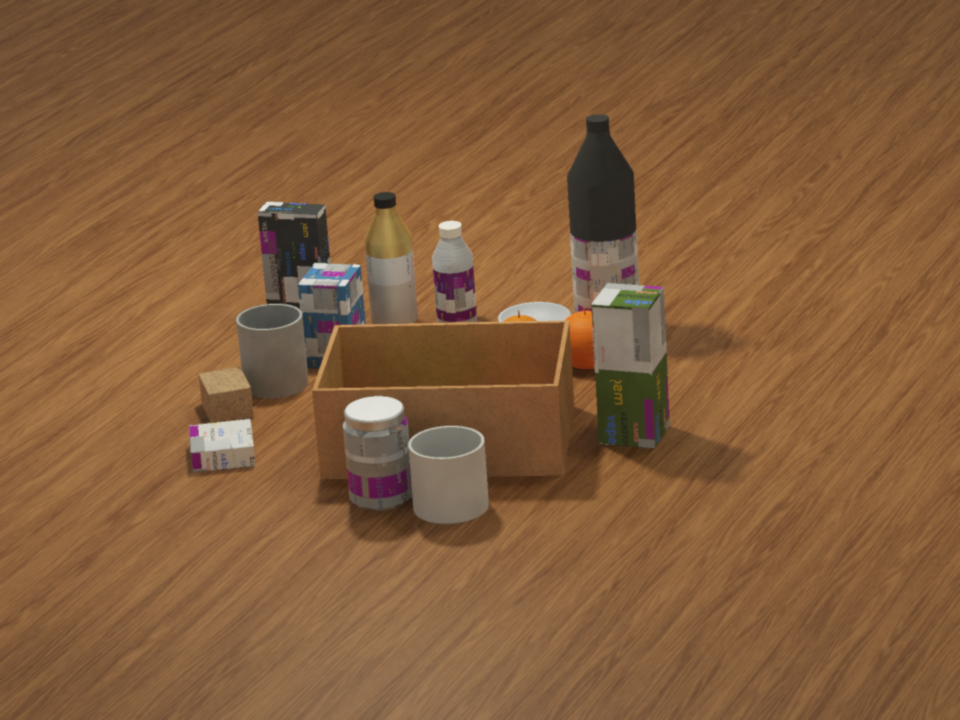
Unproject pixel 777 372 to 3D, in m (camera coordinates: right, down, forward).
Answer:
(0.386, 0.016, 3.987)

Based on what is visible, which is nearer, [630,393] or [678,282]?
[630,393]

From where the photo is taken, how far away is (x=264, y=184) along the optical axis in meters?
4.755

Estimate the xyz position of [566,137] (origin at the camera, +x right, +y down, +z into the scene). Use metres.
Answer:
(0.137, -0.352, 4.862)

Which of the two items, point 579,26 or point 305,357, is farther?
point 579,26

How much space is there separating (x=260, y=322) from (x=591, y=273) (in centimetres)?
44.1

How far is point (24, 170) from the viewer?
4885mm

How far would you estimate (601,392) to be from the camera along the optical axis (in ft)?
12.445

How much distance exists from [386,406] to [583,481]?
0.260 m

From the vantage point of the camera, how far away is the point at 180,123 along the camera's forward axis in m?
5.045

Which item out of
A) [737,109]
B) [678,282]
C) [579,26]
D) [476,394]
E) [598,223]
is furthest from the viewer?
[579,26]

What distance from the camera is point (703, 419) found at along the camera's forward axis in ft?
12.697

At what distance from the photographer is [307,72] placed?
5246mm

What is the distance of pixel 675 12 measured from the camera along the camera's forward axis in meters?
5.421

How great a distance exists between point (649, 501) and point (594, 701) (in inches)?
18.54

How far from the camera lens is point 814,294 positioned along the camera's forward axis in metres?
4.215

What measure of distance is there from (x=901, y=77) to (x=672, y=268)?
87.0cm
